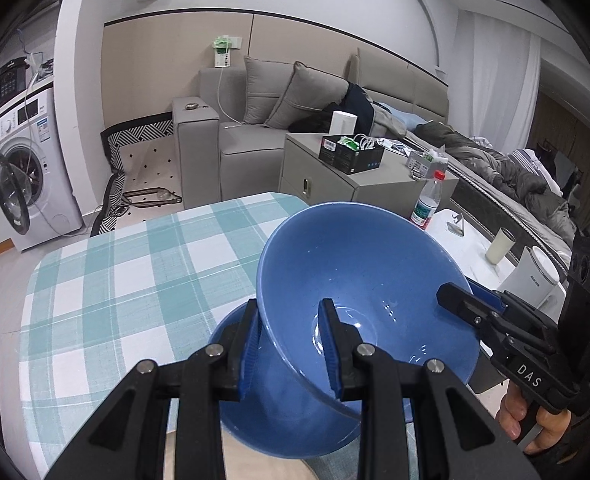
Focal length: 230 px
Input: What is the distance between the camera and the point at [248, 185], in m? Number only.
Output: 1.128
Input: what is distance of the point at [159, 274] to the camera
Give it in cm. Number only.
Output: 34.3
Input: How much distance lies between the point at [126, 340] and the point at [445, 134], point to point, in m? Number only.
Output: 2.048
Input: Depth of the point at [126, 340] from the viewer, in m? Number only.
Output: 0.246
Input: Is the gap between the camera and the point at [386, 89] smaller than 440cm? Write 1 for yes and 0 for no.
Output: 1
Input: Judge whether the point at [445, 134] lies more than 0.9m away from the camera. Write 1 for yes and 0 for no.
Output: 1
